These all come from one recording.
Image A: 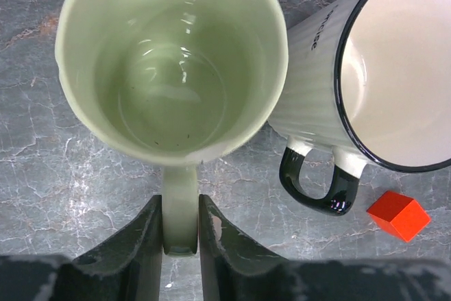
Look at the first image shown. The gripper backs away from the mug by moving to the left.
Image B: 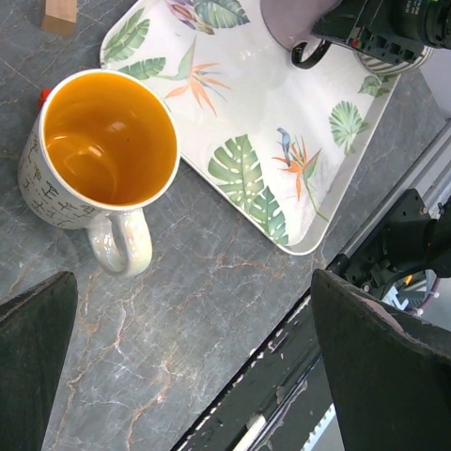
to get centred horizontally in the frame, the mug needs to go right.
